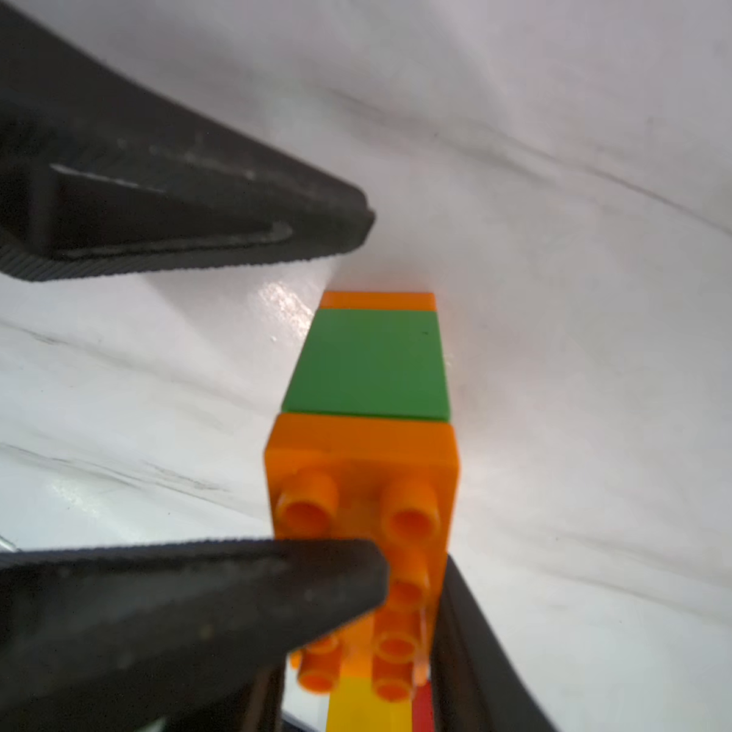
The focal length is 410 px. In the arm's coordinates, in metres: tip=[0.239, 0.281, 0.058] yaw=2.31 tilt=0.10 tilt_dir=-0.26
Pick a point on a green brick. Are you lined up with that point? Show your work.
Green brick: pixel (372, 354)
Spot straight below the gripper: (359, 584)
Error right in the picture ~ 0.001 m
Error up in the picture ~ 0.047 m
Picture right, in the arm's axes = (cos(yaw), sin(yaw)) = (cos(2.31), sin(2.31)) = (-0.674, 0.739)
Picture up, in the arm's axes = (-sin(yaw), cos(yaw)) = (-0.739, -0.674)
Move = error right * picture right + error up * picture up = 0.001 * (-0.674, 0.739) + 0.047 * (-0.739, -0.674) = (-0.035, -0.031) m
Goal = tip + move = (0.239, 0.281) + (-0.035, -0.031) = (0.204, 0.250) m
Length of the move = sqrt((-0.035)**2 + (-0.031)**2) = 0.047 m
Lined up (within 0.02 m)? 0.047 >= 0.02, so no
